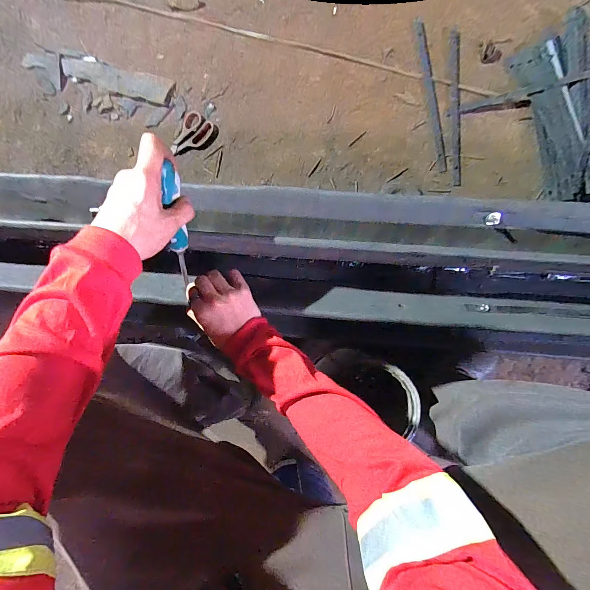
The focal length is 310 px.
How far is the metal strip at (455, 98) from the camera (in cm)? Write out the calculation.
Edges: (454, 30), (456, 186)
Actual size ≈ 34.5 cm
Size in pixels = sqrt((456 - 454)^2 + (186 - 30)^2) = 156 px
Depth = focal length * actual size / size in pixels = 310 * 34.5 / 156 = 68.6 cm
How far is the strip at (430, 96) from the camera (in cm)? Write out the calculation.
Edges: (417, 19), (443, 173)
Actual size ≈ 34.7 cm
Size in pixels = sqrt((443 - 417)^2 + (173 - 19)^2) = 156 px
Depth = focal length * actual size / size in pixels = 310 * 34.7 / 156 = 69.0 cm
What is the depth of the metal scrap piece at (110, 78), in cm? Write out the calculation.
Edges: (60, 62), (172, 94)
Actual size ≈ 27.7 cm
Size in pixels = sqrt((172 - 60)^2 + (94 - 62)^2) = 116 px
Depth = focal length * actual size / size in pixels = 310 * 27.7 / 116 = 74.0 cm
